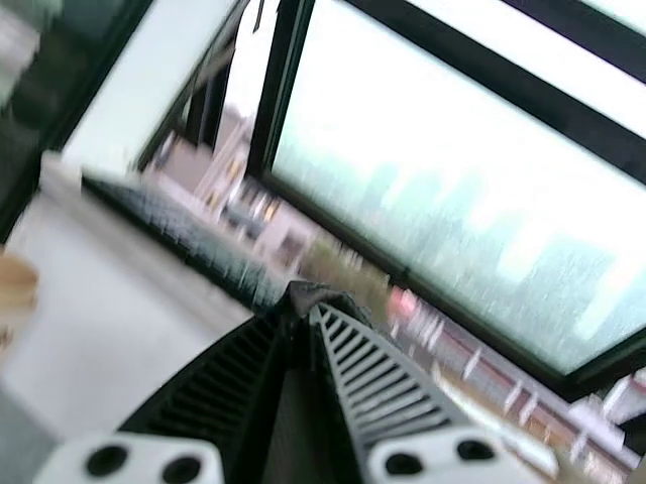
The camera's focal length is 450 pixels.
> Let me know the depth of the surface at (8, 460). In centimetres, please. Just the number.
49
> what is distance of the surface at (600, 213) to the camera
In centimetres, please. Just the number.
74
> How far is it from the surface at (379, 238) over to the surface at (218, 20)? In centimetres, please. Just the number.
52
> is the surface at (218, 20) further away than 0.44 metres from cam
Yes
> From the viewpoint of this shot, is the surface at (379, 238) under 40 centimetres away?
No
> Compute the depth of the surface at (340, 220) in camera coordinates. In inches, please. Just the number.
40
